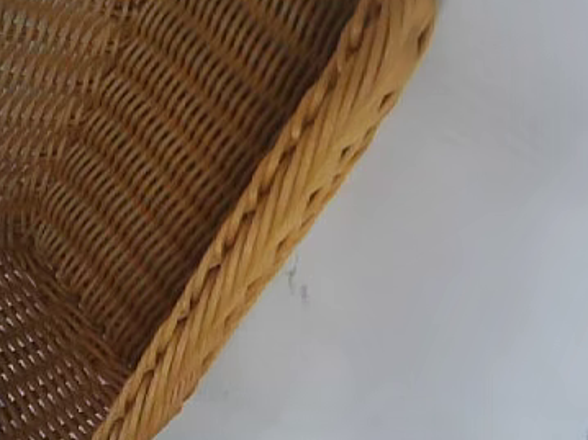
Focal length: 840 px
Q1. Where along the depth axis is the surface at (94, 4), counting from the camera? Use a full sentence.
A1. As far as I can tell, the surface at (94, 4) is 35.1 cm from the camera.

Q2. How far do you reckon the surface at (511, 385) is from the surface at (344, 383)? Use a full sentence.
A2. Between the surface at (511, 385) and the surface at (344, 383), the distance is 6.5 cm.

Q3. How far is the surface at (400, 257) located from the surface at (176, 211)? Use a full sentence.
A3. The real-world distance between the surface at (400, 257) and the surface at (176, 211) is approximately 10.3 cm.

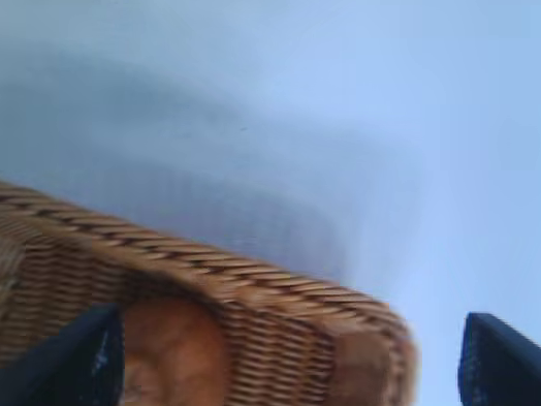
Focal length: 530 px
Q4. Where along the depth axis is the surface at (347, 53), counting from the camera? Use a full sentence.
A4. As far as I can tell, the surface at (347, 53) is 34.6 cm from the camera.

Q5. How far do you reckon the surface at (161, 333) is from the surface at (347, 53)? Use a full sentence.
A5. Between the surface at (161, 333) and the surface at (347, 53), the distance is 20.9 cm.

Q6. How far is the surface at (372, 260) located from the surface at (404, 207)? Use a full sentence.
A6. The real-world distance between the surface at (372, 260) and the surface at (404, 207) is approximately 4.0 cm.

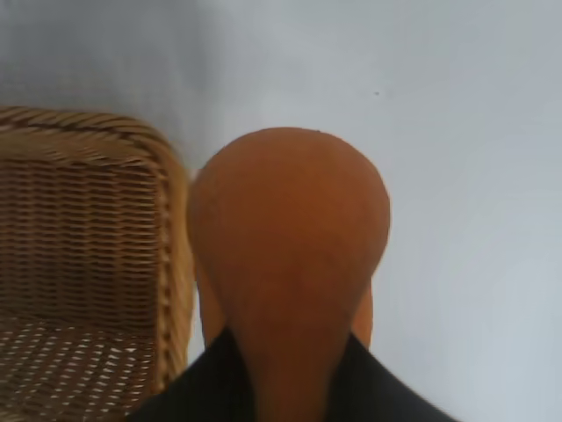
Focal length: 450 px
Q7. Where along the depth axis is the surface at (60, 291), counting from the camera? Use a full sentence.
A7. As far as I can tell, the surface at (60, 291) is 31.4 cm from the camera.

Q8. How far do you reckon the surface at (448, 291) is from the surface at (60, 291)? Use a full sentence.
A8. Between the surface at (448, 291) and the surface at (60, 291), the distance is 26.2 cm.

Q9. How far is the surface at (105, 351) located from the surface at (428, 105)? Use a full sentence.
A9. The real-world distance between the surface at (105, 351) and the surface at (428, 105) is approximately 26.2 cm.

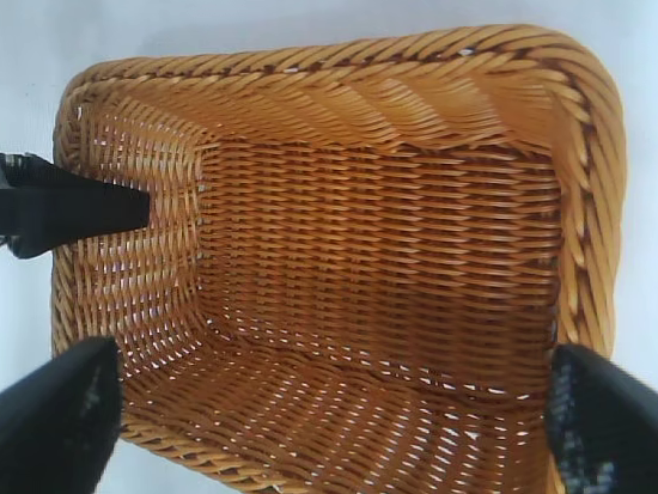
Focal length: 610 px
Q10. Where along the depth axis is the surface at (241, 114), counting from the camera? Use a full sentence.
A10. As far as I can tell, the surface at (241, 114) is 29.5 cm from the camera.

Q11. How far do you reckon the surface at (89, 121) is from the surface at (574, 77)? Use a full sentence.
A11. Between the surface at (89, 121) and the surface at (574, 77), the distance is 23.5 cm.

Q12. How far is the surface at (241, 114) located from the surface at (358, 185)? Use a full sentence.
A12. The real-world distance between the surface at (241, 114) and the surface at (358, 185) is approximately 6.8 cm.

